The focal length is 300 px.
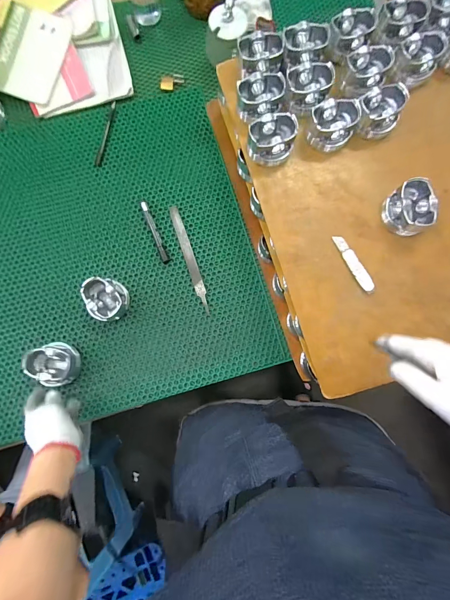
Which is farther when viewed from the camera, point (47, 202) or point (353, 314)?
point (47, 202)

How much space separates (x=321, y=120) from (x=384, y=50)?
0.511 ft

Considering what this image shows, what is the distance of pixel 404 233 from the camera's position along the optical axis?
51.7 cm

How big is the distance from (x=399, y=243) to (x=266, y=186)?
250 millimetres

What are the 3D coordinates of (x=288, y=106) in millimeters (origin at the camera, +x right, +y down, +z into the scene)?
(117, -355, 548)

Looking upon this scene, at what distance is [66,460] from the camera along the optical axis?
1.337 ft

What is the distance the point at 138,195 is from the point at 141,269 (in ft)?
0.534

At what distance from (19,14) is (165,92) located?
0.335m

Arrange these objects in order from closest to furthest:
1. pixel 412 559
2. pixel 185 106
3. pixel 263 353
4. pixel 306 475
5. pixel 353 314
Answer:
pixel 412 559, pixel 306 475, pixel 353 314, pixel 263 353, pixel 185 106

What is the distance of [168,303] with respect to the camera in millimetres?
604

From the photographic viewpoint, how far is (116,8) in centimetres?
69.7

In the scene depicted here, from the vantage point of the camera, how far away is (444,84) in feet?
1.855

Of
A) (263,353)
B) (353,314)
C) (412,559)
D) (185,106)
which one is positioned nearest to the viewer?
(412,559)

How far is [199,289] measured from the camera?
60.5cm

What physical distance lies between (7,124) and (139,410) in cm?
110.4

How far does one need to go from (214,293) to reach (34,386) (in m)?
0.392

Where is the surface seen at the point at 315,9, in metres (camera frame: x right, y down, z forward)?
(0.216, -0.694, 0.715)

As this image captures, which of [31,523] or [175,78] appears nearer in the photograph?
[31,523]

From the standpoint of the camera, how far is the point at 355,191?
0.533 meters

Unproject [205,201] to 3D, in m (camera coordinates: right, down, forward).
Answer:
(-0.043, -0.210, 0.638)

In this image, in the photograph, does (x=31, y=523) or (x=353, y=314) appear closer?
(x=31, y=523)

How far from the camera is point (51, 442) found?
1.345ft

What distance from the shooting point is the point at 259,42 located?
0.527 meters
